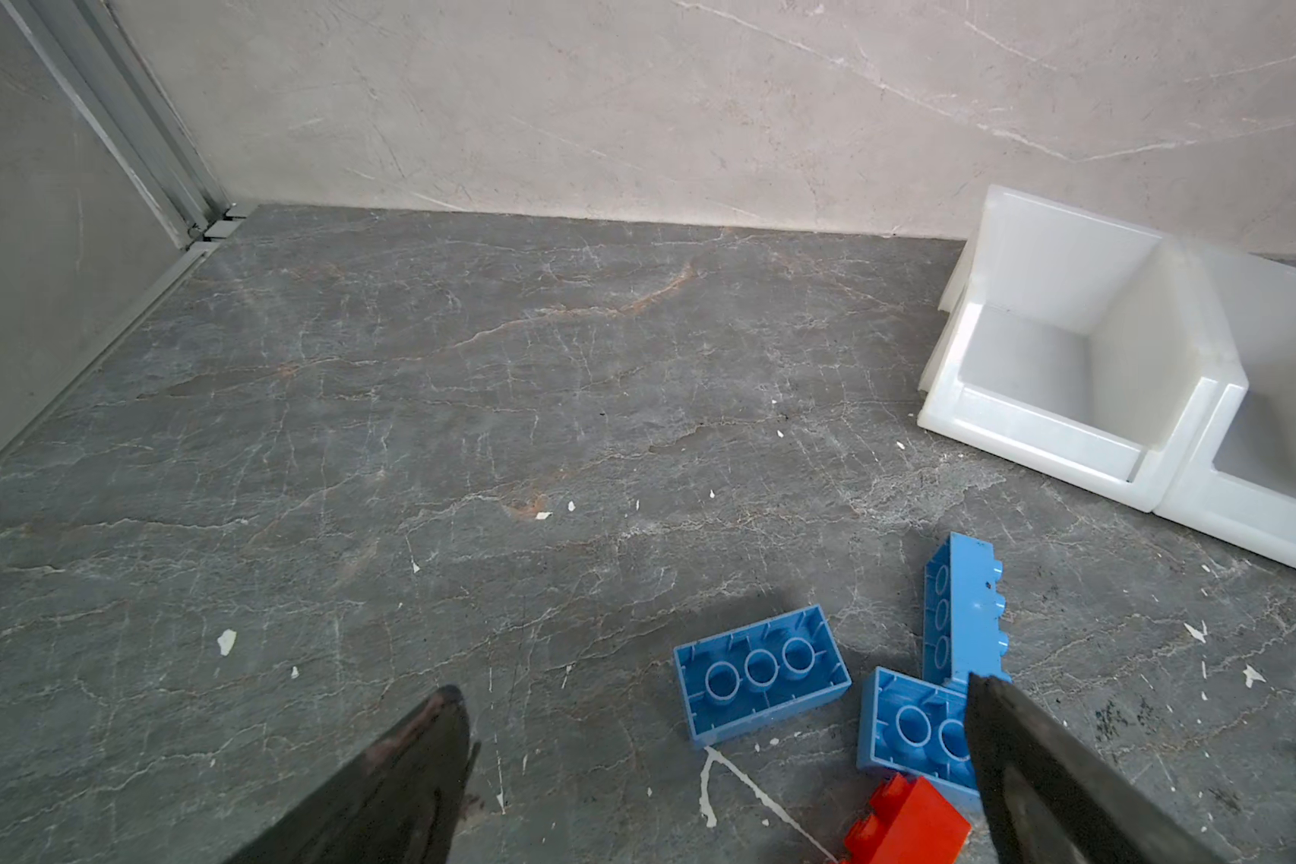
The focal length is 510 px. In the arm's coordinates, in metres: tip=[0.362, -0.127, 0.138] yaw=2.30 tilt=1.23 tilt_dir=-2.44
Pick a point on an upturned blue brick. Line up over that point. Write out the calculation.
Upturned blue brick: pixel (761, 675)
Spot straight below the gripper: (691, 837)
Offset right in the image ≈ 0.026 m
Offset up in the image ≈ 0.047 m
Image right, in the arm's axes = (cos(yaw), sin(yaw)) = (cos(2.30), sin(2.30)) = (-0.666, 0.746)
Image up, in the arm's axes = (-sin(yaw), cos(yaw)) = (-0.746, -0.666)
Move = offset right × image right + offset up × image up = 0.026 × (-0.666, 0.746) + 0.047 × (-0.746, -0.666) = (-0.052, -0.012) m
Goal = tip + move = (0.362, -0.127) + (-0.052, -0.012) = (0.310, -0.139) m
Length of the move = √((-0.052)² + (-0.012)²) = 0.053 m
Lined up already (within 0.02 m)? 0.053 ≥ 0.02, so no
